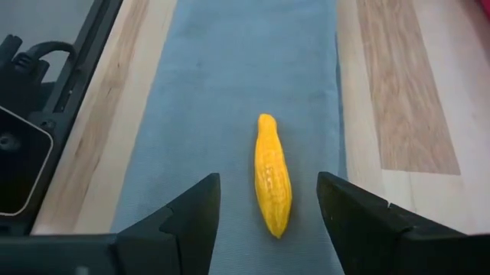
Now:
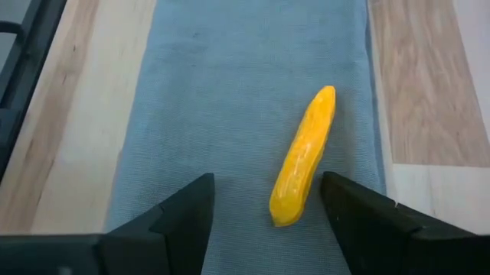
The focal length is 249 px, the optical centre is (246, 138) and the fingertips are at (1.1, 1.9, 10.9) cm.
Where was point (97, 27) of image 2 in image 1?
[138, 48]
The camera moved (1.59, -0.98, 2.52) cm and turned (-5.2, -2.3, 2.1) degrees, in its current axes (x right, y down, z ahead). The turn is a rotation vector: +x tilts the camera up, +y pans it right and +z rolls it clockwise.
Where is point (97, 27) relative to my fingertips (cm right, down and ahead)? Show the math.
In image 1: (138, 48)
Lens distortion: small
Corrected for the turn = (138, 48) rotated by (5.2, 2.3, -2.1) degrees = (142, 27)
Parallax in x = 142 - 97 = 45 px
Pixels from centre = 142 - 246 = -104 px
Depth = (focal length * move right - pixels from centre * move ahead) / parallax = (249 * 1.59 - (-104) * 2.52) / 45 = (395.91 - (-262.08)) / 45 = 657.99 / 45 = 14.6 cm
Right of the camera ~ -8.8 cm
Down from the camera ~ -6.7 cm
From the fingertips = (right, down, depth) - fingertips = (-8.8, -6.7, 14.6) - (1.1, 1.9, 10.9) = (-9.9, -8.6, 3.7) cm
Between the fingers? no
